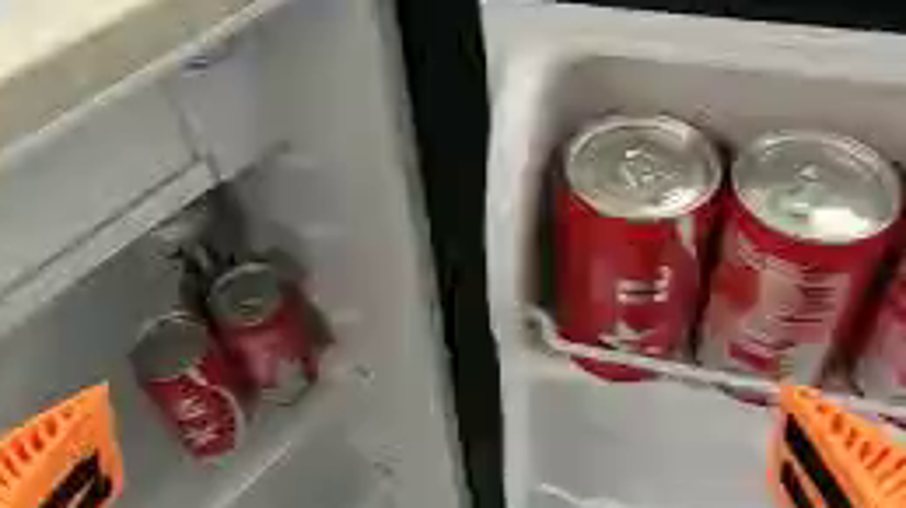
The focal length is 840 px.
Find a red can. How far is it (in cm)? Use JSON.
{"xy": [638, 180], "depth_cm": 28.9}
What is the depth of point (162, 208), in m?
0.426
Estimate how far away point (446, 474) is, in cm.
64.9
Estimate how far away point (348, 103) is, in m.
0.386
